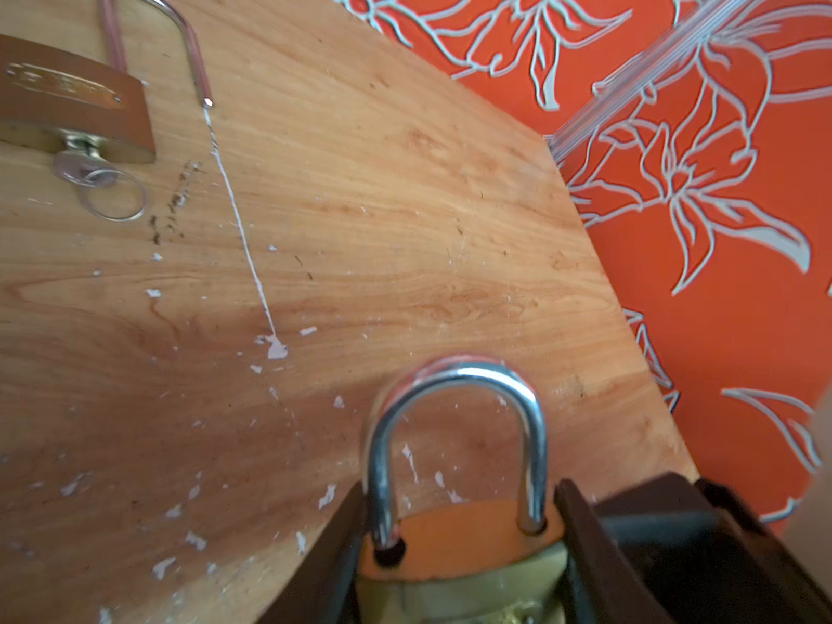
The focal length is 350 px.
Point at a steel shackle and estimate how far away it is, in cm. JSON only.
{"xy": [468, 369], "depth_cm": 6.5}
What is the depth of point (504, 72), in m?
0.560
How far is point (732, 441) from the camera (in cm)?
55.3
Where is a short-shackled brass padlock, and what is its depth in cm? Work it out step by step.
Pixel: (464, 538)
Edge pixels: (363, 489), (546, 489)
Size in pixels = 546 - 363 = 183 px
True size: about 3.7 cm
Depth = focal length * true size / size in pixels = 350 * 3.7 / 183 = 7.1 cm
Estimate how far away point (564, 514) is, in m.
0.083
